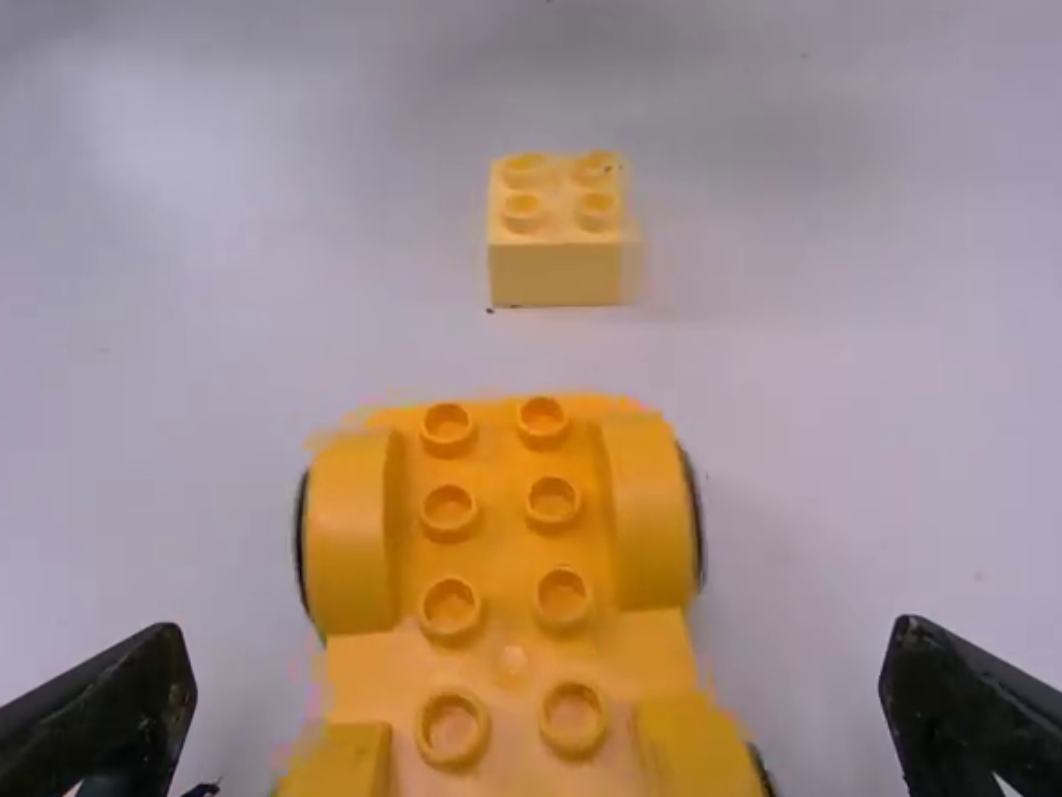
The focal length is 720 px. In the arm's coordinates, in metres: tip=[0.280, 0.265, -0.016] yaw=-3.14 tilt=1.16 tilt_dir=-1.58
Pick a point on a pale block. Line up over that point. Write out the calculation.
Pale block: at (560, 233)
Spot straight below the gripper: (539, 666)
Offset right in the picture: about 0.005 m
Offset up in the picture: about 0.095 m
Picture right, in the arm's axes = (cos(yaw), sin(yaw)) = (cos(-3.14), sin(-3.14)) = (-1.000, -0.002)
Picture up, in the arm's axes = (-sin(yaw), cos(yaw)) = (0.002, -1.000)
Move = offset right * picture right + offset up * picture up = 0.005 * (-1.000, -0.002) + 0.095 * (0.002, -1.000) = (-0.005, -0.095) m
New position = tip + move = (0.280, 0.265) + (-0.005, -0.095) = (0.275, 0.170) m
Length of the move = sqrt((-0.005)^2 + (-0.095)^2) = 0.095 m
Lined up before the move (within 0.02 m)? 0.095 >= 0.02, so no
